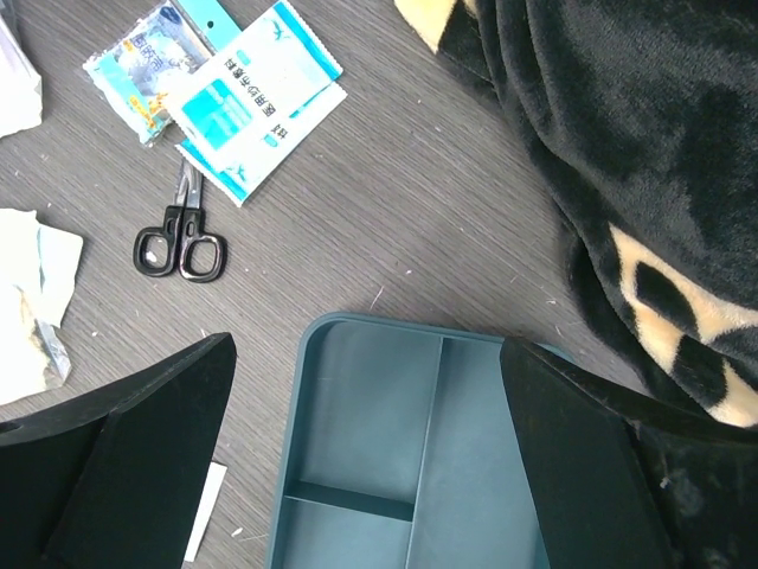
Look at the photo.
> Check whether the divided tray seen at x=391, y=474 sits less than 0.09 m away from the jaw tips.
nope
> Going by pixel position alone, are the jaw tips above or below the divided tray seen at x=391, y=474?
above
